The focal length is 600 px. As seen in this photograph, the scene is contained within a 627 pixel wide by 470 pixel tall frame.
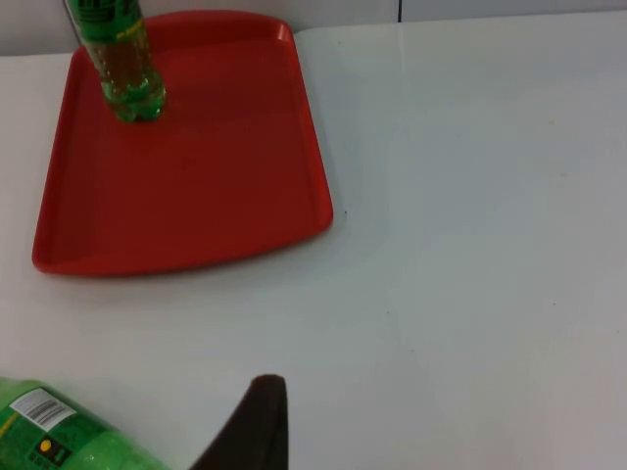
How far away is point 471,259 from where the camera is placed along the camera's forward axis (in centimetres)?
48.4

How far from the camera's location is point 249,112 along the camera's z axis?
62.7 cm

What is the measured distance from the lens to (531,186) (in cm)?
53.2

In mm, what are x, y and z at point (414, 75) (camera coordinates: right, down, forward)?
(111, -192, 650)

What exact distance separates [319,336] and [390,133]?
9.52 inches

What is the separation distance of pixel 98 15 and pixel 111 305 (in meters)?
0.256

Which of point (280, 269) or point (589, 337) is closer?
point (589, 337)

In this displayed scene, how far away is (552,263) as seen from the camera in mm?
476

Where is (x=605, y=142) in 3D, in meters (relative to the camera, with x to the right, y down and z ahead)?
(0.274, -0.103, 0.563)

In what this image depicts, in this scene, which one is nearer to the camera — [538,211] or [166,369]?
[166,369]

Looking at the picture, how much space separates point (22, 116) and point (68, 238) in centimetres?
20.8

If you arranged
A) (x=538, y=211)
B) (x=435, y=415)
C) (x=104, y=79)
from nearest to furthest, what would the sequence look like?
(x=435, y=415), (x=538, y=211), (x=104, y=79)

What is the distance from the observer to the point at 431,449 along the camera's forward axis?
388 millimetres

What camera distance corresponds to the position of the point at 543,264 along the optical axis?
47.6cm

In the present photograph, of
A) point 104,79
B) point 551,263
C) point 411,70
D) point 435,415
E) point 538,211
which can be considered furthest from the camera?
point 411,70

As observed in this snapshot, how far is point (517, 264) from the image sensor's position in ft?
1.568

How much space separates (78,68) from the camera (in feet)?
2.240

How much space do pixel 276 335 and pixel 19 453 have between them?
184 millimetres

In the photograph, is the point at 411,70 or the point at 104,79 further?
the point at 411,70

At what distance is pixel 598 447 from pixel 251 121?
16.76 inches

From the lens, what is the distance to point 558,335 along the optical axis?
17.13 inches

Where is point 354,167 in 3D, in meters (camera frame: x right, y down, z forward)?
(0.039, -0.080, 0.564)

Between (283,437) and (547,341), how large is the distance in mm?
374
